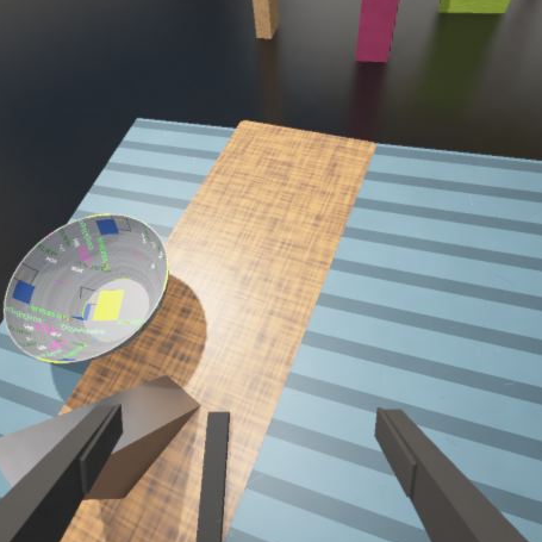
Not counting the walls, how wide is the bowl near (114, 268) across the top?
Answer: 17.0 cm.
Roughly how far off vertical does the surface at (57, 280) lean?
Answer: 37°.
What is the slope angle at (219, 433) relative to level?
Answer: 0°.
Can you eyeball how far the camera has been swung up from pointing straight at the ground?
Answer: 32°.
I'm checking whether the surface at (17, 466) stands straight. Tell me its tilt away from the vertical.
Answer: 37°.
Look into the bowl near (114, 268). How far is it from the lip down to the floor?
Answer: 6.7 cm.
